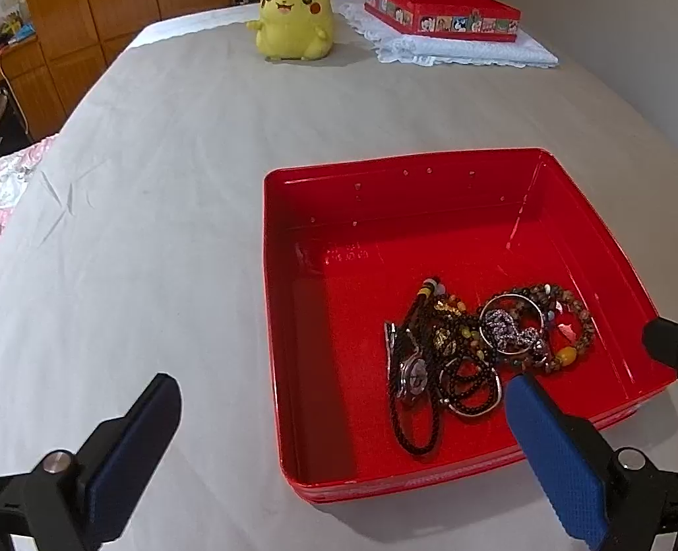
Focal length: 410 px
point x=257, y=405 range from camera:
255 mm.
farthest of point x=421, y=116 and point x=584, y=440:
Point x=421, y=116.
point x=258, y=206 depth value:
373 mm.
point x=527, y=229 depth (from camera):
347 mm.
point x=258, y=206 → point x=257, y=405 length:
193 mm.
